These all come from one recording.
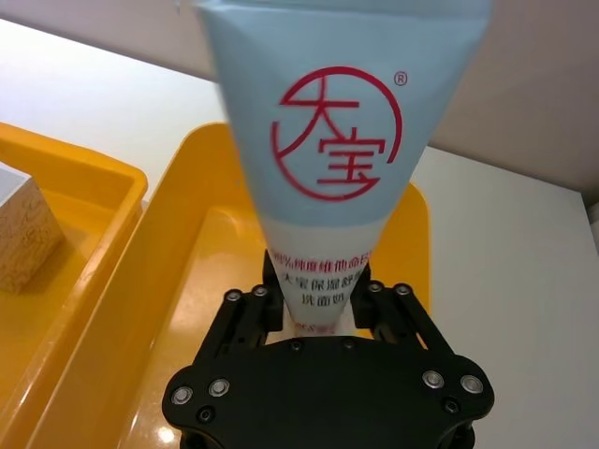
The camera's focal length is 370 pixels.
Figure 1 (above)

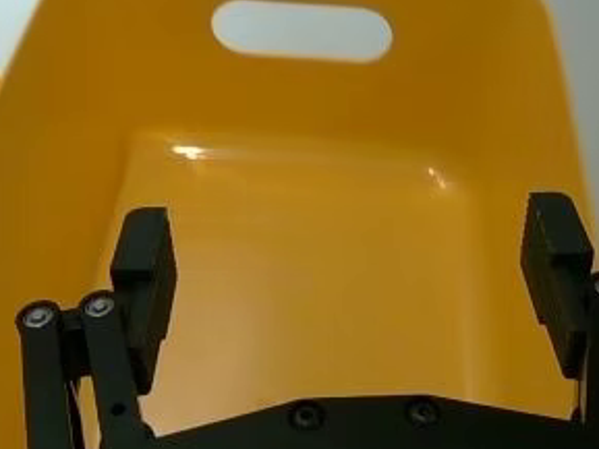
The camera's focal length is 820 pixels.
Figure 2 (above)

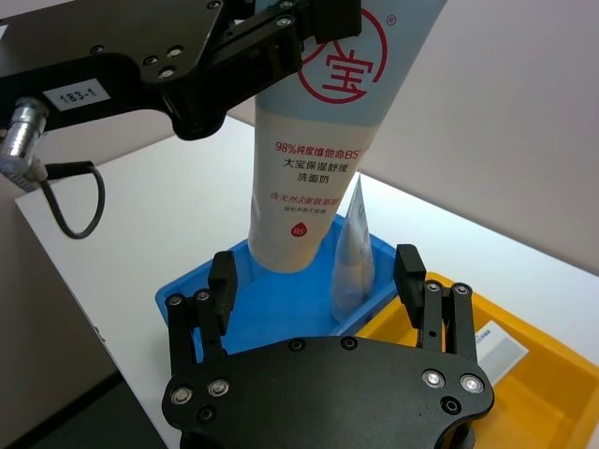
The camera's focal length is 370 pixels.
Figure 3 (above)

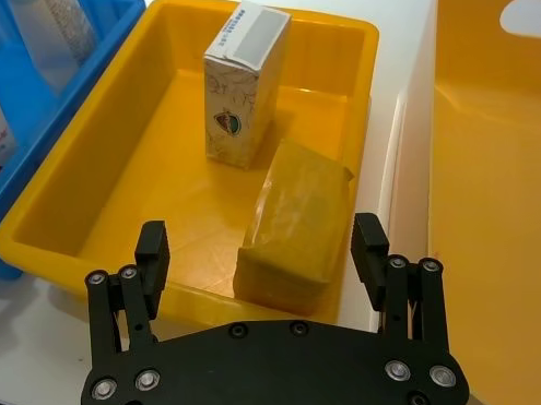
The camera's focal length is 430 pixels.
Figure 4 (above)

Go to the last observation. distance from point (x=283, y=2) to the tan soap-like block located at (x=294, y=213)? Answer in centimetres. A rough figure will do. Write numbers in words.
Thirty-four centimetres

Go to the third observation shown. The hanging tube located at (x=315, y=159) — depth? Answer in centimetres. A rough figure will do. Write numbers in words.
Seventeen centimetres

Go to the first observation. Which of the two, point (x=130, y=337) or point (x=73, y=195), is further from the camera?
Point (x=73, y=195)

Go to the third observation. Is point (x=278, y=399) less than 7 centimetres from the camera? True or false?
False

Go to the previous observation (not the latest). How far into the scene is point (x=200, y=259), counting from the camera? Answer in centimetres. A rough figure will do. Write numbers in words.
Fifty-six centimetres

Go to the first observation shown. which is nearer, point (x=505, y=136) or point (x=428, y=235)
Point (x=428, y=235)

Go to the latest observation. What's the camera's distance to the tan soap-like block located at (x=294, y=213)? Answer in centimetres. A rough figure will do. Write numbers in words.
Eighteen centimetres

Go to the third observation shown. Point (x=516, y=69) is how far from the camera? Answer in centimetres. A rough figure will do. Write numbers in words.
Forty-two centimetres

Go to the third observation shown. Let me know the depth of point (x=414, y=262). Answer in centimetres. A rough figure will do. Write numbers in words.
Seventeen centimetres

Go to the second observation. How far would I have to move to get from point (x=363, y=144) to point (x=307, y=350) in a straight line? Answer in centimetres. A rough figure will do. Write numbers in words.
Eleven centimetres

